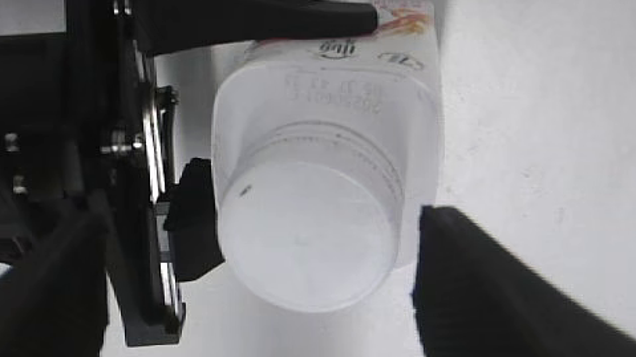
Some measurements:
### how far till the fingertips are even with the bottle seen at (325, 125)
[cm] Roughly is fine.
approximately 3 centimetres

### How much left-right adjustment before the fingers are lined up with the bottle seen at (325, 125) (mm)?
14 millimetres right

